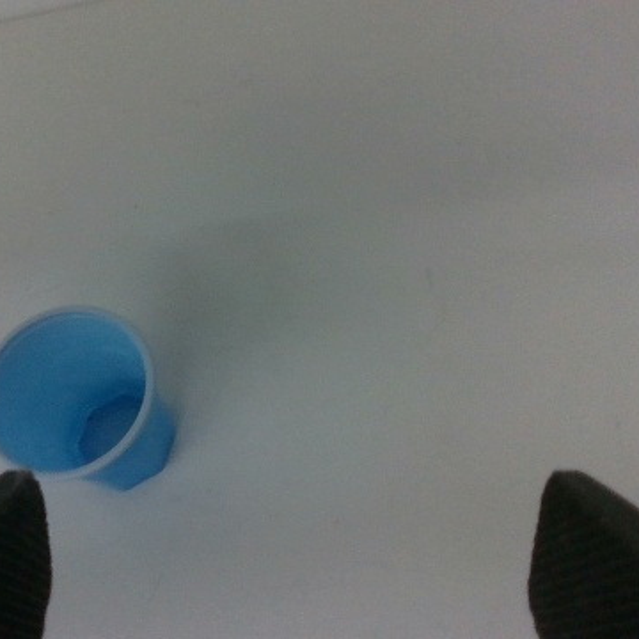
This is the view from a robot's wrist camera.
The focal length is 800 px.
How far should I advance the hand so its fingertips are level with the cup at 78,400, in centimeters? 22.9cm
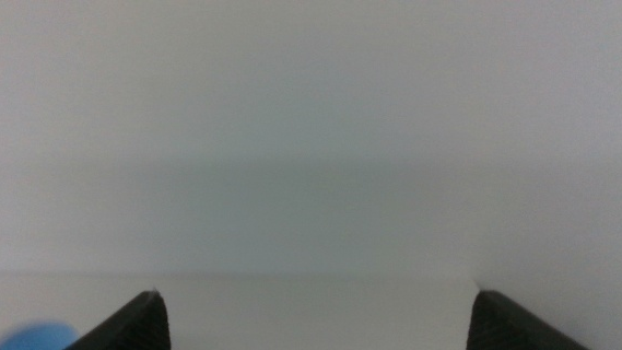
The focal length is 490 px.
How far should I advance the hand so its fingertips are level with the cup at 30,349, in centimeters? 28.2cm
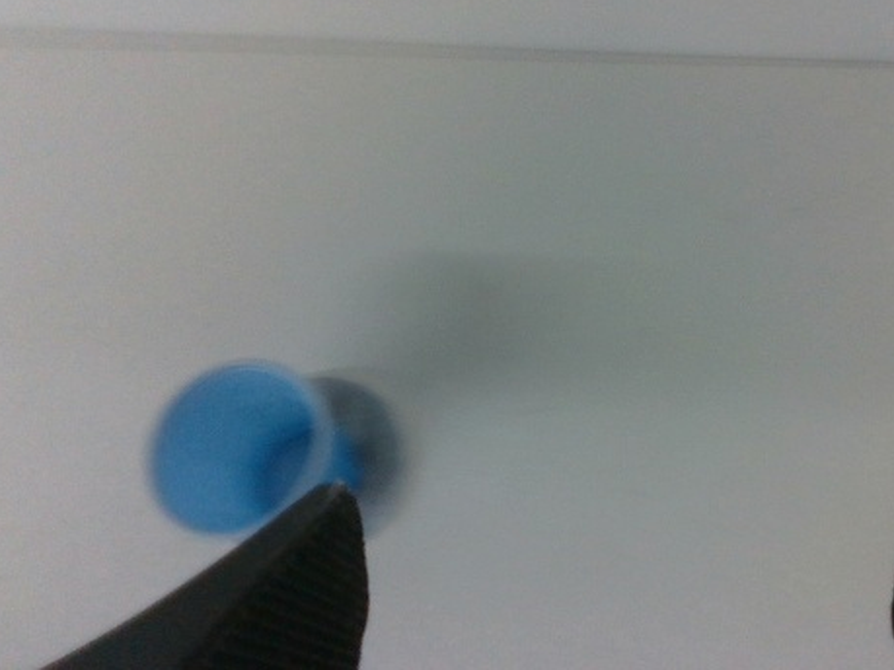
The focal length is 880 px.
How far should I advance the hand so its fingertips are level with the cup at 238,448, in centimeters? 24.3cm
